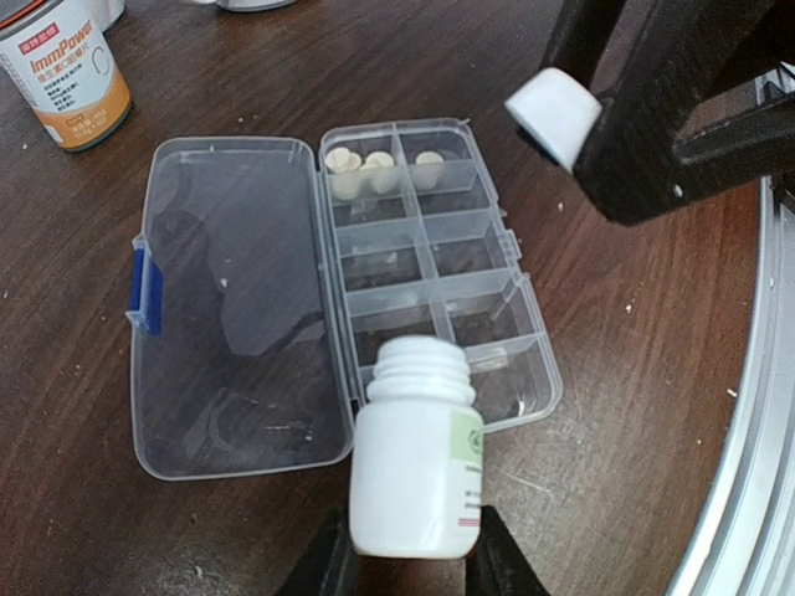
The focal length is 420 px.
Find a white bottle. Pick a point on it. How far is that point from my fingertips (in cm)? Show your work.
Where the fingertips would meet: pixel (413, 527), depth: about 9.3 cm
White bottle: pixel (417, 443), depth: about 7.9 cm
Ahead = object depth - fingertip depth = 7.9 - 9.3 = -1.4 cm
Right of the fingertips: about 0.1 cm
Down from the fingertips: about -2.7 cm
Straight-line distance = sqrt(ahead^2 + right^2 + down^2) = sqrt((-1.4)^2 + 0.1^2 + (-2.7)^2) = 3.0 cm
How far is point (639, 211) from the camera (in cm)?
6.2
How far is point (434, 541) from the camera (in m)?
0.070
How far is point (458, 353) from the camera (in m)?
0.095
